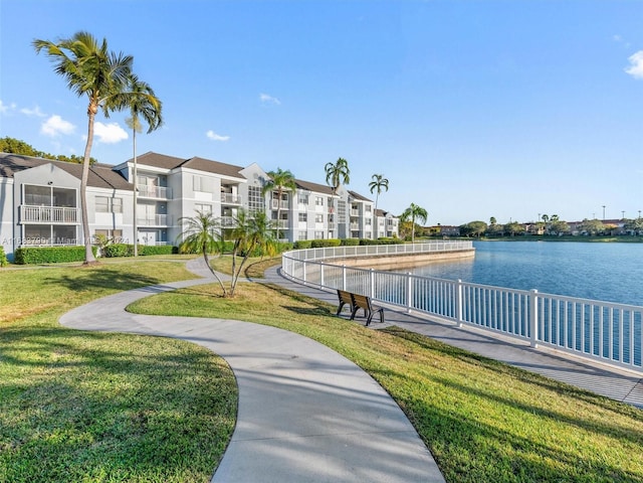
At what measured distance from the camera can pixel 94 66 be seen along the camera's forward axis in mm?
16875

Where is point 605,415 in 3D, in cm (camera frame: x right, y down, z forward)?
(363, 221, 411)

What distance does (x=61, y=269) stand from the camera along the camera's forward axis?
51.4 feet

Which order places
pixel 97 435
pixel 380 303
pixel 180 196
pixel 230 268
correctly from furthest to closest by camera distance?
pixel 180 196, pixel 230 268, pixel 380 303, pixel 97 435

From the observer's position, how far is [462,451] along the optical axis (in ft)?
9.99

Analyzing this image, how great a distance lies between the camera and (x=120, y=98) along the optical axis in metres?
19.5

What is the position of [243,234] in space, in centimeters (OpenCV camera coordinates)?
(-278, -23, 1148)

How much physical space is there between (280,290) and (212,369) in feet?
29.2

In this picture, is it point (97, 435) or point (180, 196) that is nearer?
point (97, 435)

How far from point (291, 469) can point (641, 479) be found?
310cm

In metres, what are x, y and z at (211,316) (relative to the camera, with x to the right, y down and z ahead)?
(-2.89, 1.97, 8.45)

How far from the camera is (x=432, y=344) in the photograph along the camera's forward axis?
692 cm

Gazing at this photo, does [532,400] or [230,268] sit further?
[230,268]

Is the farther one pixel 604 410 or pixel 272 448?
pixel 604 410

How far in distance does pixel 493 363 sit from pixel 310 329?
3703mm

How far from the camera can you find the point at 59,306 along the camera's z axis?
9.94m

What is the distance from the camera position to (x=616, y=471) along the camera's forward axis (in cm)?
292

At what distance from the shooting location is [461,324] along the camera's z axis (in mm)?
8164

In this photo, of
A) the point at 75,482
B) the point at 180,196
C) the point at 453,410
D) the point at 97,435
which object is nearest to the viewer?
the point at 75,482

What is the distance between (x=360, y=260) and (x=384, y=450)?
32.7 metres

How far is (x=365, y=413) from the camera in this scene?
3725mm

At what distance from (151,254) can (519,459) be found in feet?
96.1

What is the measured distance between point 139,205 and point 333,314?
90.4 ft
